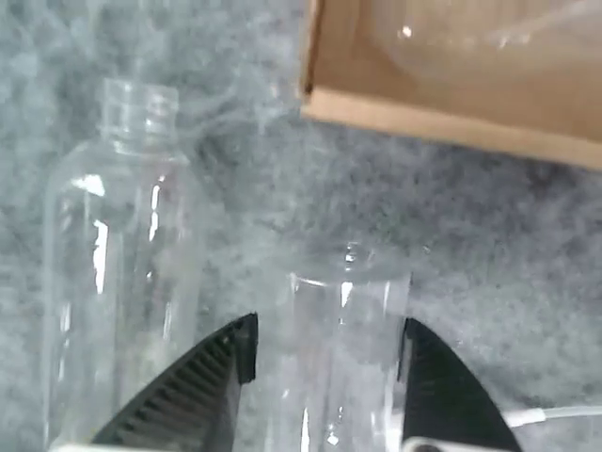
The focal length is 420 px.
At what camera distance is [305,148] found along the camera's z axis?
0.140 m

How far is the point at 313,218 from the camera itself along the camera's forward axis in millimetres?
149

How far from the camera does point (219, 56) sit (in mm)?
130

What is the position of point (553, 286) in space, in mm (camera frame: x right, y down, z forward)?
(89, 22, 155)

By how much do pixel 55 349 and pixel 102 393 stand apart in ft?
0.081

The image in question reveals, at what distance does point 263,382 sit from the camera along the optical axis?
169 mm

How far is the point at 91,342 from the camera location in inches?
6.41

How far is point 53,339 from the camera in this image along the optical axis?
0.540 feet

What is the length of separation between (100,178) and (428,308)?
0.411 feet

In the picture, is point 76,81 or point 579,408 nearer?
point 76,81

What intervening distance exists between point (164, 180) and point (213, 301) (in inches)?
1.92

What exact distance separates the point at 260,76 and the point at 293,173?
0.032 meters

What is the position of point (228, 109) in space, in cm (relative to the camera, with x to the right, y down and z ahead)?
(-2.6, -3.7, 13.6)

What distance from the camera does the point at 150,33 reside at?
0.128 m

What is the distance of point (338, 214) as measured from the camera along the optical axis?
0.486ft

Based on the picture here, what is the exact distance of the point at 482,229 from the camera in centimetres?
14.9

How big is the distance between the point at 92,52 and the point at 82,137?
0.027 metres

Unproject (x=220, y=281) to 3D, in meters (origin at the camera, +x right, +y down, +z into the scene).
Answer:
(-0.033, 0.020, 0.157)

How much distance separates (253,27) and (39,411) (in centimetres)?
17.5
